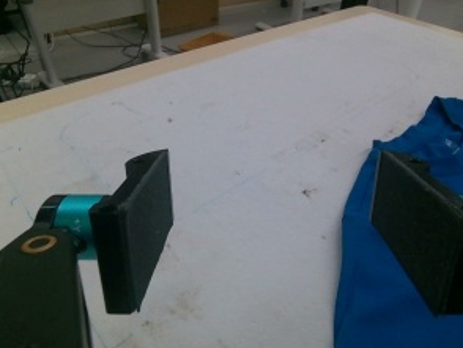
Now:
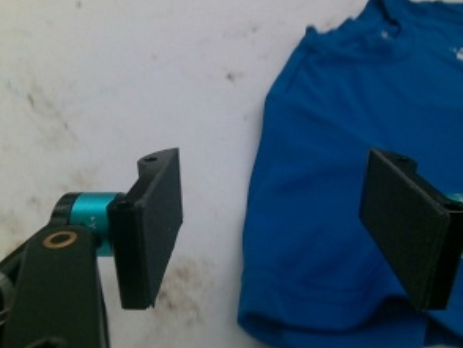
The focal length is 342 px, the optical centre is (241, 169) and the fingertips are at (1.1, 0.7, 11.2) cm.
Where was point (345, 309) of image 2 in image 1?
out of view
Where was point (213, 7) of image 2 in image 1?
[283, 116]
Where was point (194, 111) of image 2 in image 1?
[276, 230]
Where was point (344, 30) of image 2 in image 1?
[407, 138]
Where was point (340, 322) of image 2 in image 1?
out of view
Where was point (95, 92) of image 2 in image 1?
[189, 210]
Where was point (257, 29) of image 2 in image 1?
[326, 139]
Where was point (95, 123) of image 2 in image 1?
[191, 244]
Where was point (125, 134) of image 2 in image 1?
[219, 255]
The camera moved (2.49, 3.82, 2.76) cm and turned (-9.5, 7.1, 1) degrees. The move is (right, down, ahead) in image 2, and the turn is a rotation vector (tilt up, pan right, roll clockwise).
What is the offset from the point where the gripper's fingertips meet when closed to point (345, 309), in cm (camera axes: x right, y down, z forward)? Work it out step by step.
Same point in image 1: out of view, so can't triangulate
Depth ~ 13.7 cm
Right of the camera = (x - centre x) * depth / focal length = (345 - 241) * 13.7 / 342 = 4.2 cm
Down from the camera = (y - centre y) * depth / focal length = (309 - 169) * 13.7 / 342 = 5.6 cm
Offset = (right, down, depth) - fingertips = (4.2, 5.6, 13.7) - (1.1, 0.7, 11.2) = (3.1, 4.9, 2.5) cm
Between the fingers? no
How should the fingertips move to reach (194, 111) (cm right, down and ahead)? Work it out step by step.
Same point in image 1: (276, 230)
Lens distortion: small
Without the rotation = (276, 230) rotated by (9.5, -7.1, -1) degrees = (234, 172)
Shift in y = 172 - 111 = 61 px
Pixels from centre = 172 - 169 = 3 px
Depth = (focal length * move down - pixels from centre * move ahead) / shift = (342 * 3.82 - 3 * 2.76) / 61 = (1306.44 - 8.28) / 61 = 1298.16 / 61 = 21.3 cm
Right of the camera = (x - centre x) * depth / focal length = (194 - 241) * 21.3 / 342 = -2.9 cm
Down from the camera = (y - centre y) * depth / focal length = (111 - 169) * 21.3 / 342 = -3.6 cm
Offset = (right, down, depth) - fingertips = (-2.9, -3.6, 21.3) - (1.1, 0.7, 11.2) = (-4.0, -4.3, 10.1) cm
Between the fingers? no
